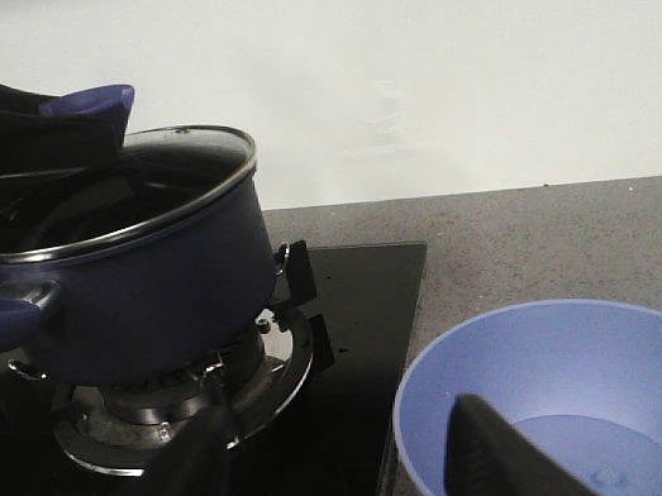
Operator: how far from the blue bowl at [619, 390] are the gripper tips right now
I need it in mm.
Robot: 243 millimeters
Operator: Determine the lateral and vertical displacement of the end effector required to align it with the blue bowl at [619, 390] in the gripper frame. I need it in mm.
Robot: 143 millimeters to the right; 93 millimeters down
